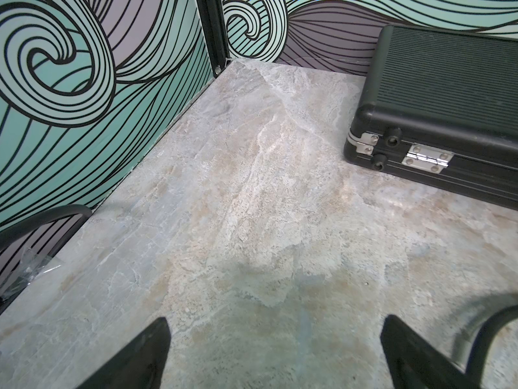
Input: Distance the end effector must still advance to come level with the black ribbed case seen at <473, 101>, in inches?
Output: Looks like 5.8in.
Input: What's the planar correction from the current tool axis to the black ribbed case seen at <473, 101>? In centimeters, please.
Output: You'd move 17.7cm to the right and 7.3cm up.
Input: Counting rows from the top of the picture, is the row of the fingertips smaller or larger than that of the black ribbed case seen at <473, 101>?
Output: The row number is larger for the fingertips.
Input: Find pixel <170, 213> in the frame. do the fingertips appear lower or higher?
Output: The fingertips are lower in the frame.
